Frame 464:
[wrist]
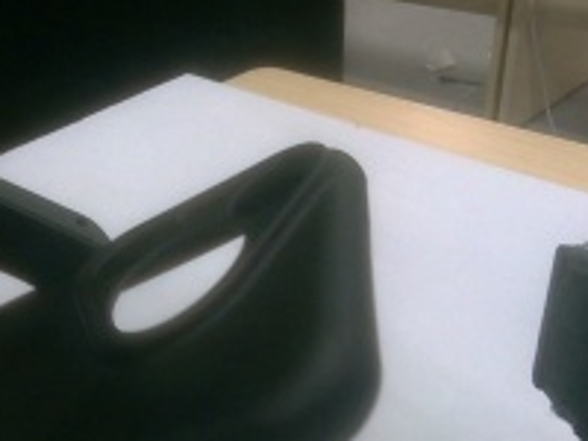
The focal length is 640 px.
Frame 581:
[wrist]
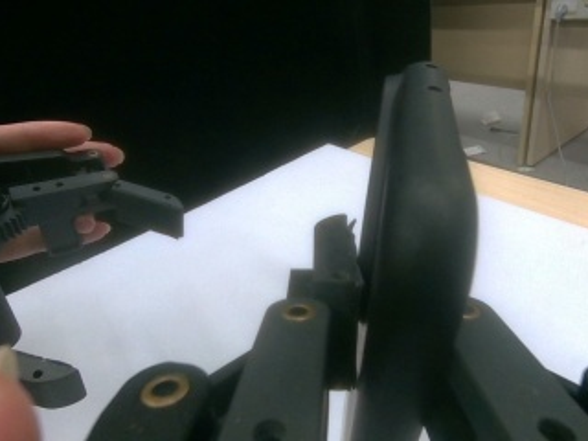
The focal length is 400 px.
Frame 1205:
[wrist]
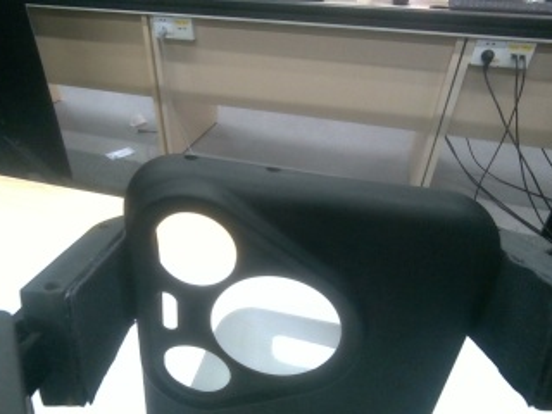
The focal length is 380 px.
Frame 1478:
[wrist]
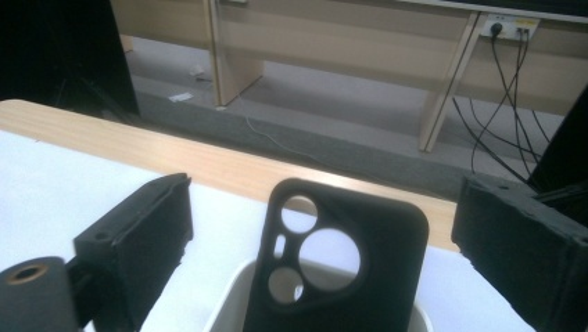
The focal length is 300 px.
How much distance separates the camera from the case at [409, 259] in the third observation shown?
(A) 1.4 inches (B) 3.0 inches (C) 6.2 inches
(B)
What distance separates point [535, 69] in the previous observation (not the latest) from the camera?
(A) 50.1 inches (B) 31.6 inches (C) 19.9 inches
(A)
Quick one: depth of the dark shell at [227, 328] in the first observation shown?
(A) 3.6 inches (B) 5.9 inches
(A)
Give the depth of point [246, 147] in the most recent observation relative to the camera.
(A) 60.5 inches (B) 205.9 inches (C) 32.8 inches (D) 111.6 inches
(A)
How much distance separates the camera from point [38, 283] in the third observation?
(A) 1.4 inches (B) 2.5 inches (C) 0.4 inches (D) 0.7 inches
(B)
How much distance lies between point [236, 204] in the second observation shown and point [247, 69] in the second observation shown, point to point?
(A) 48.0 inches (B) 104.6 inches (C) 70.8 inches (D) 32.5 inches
(D)
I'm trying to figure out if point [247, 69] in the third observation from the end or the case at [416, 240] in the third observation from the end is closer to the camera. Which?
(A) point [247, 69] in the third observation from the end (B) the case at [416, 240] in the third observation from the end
(B)
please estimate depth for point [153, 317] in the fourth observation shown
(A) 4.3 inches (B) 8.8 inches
(B)
